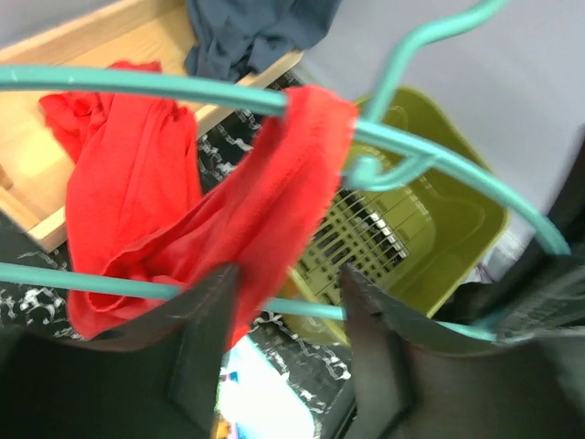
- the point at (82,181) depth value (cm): 43
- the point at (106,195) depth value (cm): 44
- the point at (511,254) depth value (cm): 74
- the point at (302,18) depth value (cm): 62
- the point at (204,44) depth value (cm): 58
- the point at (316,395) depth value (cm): 50
